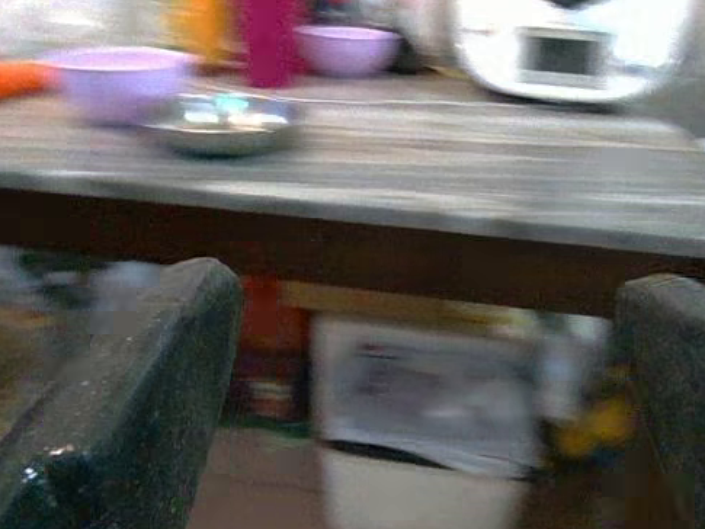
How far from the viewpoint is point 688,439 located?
7.8cm

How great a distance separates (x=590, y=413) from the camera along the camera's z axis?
0.893 m

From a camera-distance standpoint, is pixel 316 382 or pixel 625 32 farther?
pixel 316 382

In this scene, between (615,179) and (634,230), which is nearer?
(634,230)

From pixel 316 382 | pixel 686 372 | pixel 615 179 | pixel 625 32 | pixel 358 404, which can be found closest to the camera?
pixel 686 372

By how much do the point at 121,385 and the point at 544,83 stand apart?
2.553 ft

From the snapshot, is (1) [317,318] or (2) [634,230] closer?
(2) [634,230]

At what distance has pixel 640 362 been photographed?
3.63 inches

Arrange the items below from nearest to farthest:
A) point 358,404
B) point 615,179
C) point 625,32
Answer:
point 615,179 → point 625,32 → point 358,404

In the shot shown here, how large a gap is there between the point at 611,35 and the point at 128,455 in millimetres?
831

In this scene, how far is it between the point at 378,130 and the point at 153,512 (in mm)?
595

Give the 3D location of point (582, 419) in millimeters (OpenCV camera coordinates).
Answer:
(356, 240, 907)

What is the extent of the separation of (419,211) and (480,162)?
0.463ft

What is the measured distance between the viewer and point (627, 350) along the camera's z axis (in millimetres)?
97

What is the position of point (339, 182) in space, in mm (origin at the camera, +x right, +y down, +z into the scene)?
(-10, -67, 480)

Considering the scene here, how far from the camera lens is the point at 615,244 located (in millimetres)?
415

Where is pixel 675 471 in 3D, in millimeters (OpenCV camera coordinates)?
(45, 29, 81)

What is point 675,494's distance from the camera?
3.16 inches

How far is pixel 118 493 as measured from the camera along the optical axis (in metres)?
0.060

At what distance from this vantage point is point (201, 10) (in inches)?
32.63

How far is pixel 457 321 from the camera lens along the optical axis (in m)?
1.007

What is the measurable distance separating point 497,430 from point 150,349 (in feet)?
2.837

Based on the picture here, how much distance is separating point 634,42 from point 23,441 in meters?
0.836
